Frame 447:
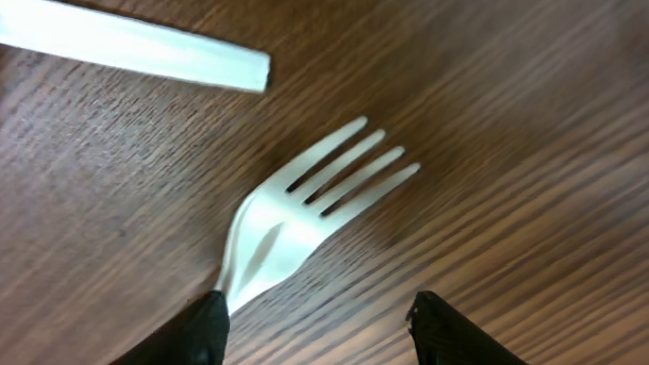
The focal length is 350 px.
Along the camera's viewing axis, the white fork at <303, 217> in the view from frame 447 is 100 mm out.
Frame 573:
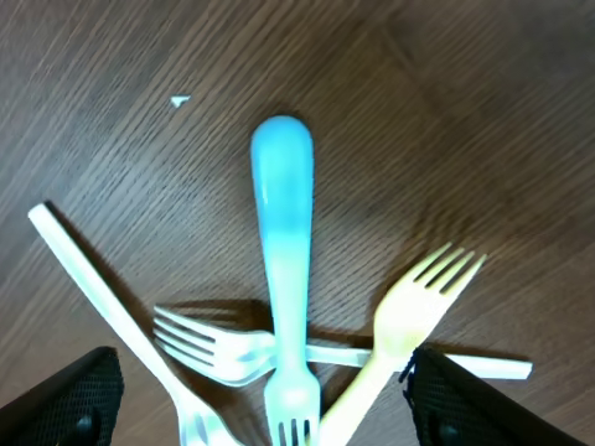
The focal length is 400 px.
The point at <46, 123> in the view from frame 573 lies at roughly 143 mm from the camera.
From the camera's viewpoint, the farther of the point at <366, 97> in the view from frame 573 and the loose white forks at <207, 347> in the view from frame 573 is the loose white forks at <207, 347> in the view from frame 573.
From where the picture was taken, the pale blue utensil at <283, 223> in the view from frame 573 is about 148 mm away.
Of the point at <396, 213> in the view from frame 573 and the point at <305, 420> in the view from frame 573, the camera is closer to the point at <396, 213> in the view from frame 573.
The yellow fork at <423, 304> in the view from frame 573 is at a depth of 165 mm.
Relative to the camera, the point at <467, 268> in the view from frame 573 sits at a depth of 166 mm.
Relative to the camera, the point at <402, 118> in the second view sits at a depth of 144 mm.
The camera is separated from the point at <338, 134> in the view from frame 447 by 95 mm.
